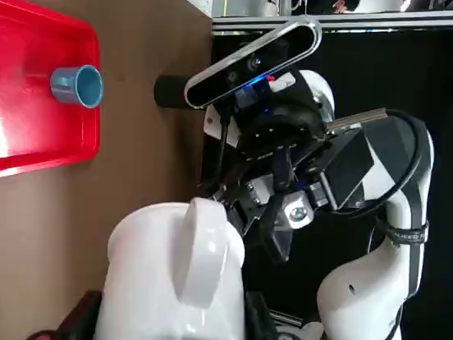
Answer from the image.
### Horizontally in the camera view, the space between the blue cup and the white mug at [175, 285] lies on which side of the white mug, right or left?
A: right
B: left
B

### If the gripper were directly over the blue cup but should be over the white mug, which way should it shift to correct the error, left or right?
A: left
B: right
B

### Lowering the maximum range of a depth filter until one of the white mug or the blue cup is dropped, which goes first?
A: the white mug
B: the blue cup
B

### In a camera coordinate system whose z axis points into the scene, would the blue cup sit at a higher z than the white mug?
A: no
B: yes
B

